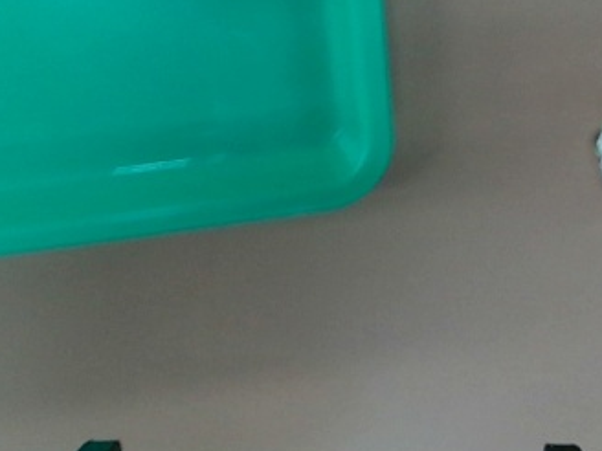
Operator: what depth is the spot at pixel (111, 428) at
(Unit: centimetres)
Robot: Around 46.7 centimetres.
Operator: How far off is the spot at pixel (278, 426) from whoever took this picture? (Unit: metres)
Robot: Looks like 0.474 metres.
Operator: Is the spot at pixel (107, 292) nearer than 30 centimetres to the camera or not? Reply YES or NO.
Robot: NO
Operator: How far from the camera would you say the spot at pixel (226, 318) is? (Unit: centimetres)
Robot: Depth: 43.0 centimetres.
